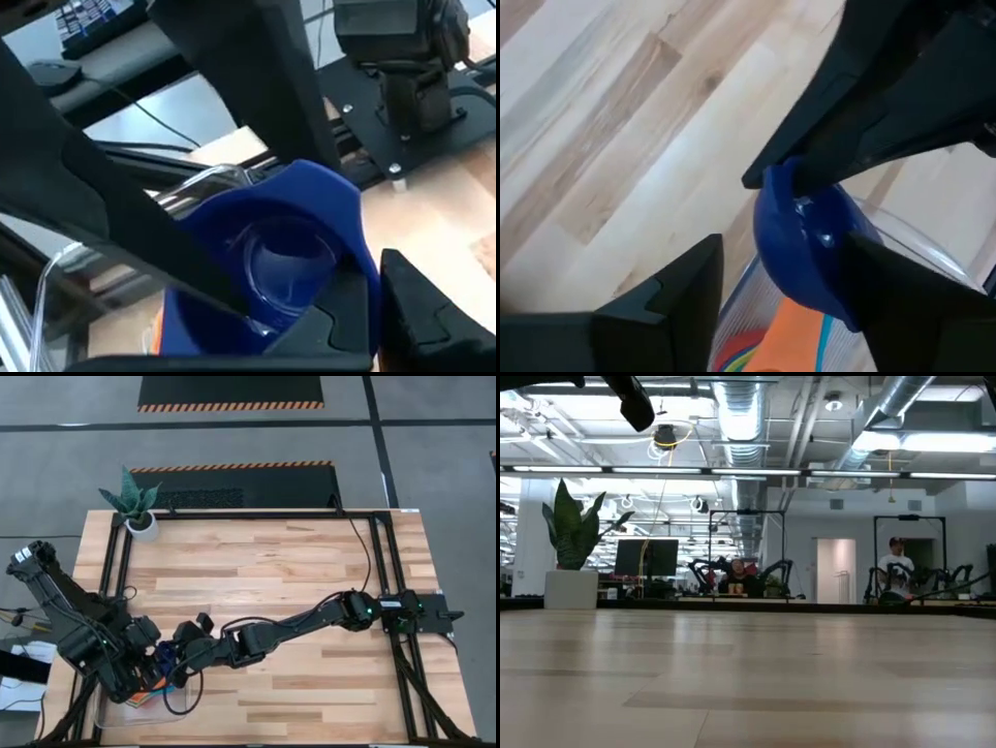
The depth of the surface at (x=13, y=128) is 7 cm.
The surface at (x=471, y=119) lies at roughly 35 cm from the camera.
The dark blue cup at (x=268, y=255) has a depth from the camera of 12 cm.
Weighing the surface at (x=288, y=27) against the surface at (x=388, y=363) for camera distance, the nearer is the surface at (x=388, y=363).
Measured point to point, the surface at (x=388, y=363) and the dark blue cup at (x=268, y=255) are 5 cm apart.
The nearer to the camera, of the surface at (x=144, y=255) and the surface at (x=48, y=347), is the surface at (x=144, y=255).
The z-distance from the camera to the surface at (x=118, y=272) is 42 cm.
